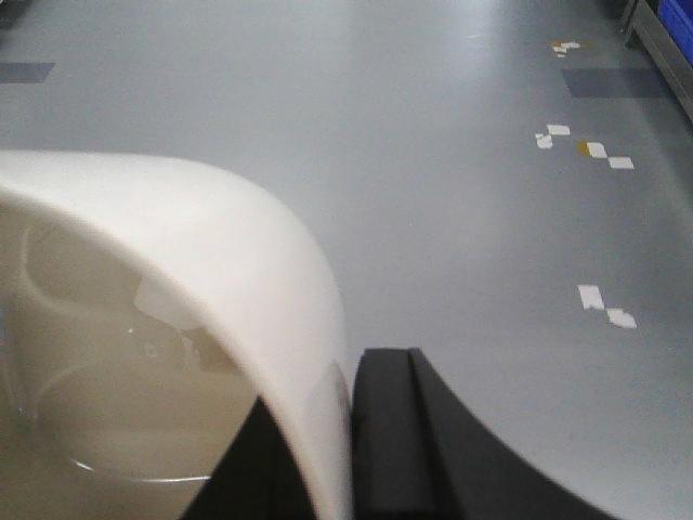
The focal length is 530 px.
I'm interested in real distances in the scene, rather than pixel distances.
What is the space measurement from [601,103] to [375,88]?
772 mm

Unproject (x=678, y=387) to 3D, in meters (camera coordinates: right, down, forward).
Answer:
(0.699, 0.308, 1.130)

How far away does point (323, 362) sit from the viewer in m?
0.100

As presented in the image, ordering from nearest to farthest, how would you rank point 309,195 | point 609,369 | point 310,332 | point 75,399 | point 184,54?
point 310,332 < point 75,399 < point 609,369 < point 309,195 < point 184,54

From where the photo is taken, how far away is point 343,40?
6.698 ft

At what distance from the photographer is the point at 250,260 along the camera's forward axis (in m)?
0.096

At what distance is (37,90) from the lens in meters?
1.886

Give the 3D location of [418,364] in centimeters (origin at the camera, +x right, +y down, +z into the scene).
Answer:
(1.5, 2.6, 11.1)

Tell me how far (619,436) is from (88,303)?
1.167 metres

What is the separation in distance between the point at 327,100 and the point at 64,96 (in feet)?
2.992

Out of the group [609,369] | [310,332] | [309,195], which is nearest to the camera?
[310,332]

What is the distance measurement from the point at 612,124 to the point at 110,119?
1647mm

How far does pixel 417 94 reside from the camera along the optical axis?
1828 mm

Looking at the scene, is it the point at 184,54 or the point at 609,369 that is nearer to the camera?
the point at 609,369

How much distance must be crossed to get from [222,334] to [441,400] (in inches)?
1.66

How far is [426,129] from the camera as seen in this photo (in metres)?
1.699

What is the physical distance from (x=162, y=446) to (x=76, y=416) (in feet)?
0.087

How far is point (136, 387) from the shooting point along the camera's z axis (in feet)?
0.522

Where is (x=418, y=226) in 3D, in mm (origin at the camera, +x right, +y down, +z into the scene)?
(194, -39, 1429)

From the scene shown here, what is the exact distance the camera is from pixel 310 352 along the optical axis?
9.7 cm

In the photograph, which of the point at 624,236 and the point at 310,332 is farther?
the point at 624,236

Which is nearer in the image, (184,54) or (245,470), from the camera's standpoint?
(245,470)

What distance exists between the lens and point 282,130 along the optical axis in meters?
1.697
